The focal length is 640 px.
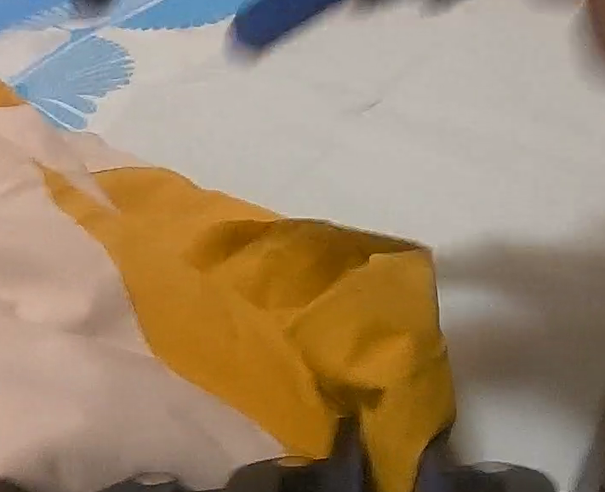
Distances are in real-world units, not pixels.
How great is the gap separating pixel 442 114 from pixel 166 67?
0.276m

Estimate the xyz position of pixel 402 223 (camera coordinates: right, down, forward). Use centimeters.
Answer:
(5.7, -1.3, 36.4)

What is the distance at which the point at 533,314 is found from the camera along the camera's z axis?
0.981ft

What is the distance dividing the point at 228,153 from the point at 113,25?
371 millimetres

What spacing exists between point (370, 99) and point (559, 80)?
0.163 metres

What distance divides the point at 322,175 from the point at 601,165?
188 millimetres

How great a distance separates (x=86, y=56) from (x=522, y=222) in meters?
0.500

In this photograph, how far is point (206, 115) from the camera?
49.3 centimetres

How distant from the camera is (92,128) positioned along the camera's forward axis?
1.649 ft

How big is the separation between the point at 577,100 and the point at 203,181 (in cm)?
29.5

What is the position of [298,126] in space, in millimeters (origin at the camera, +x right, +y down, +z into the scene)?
(-4, -88, 463)

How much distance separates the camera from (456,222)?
359 millimetres

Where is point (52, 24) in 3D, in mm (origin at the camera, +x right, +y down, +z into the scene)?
(-336, -291, 753)

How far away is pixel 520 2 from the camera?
63.3 centimetres

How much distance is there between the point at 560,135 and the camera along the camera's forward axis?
0.423 meters

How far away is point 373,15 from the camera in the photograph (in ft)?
2.065

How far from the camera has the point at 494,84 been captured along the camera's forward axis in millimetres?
490

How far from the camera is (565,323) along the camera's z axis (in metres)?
0.293
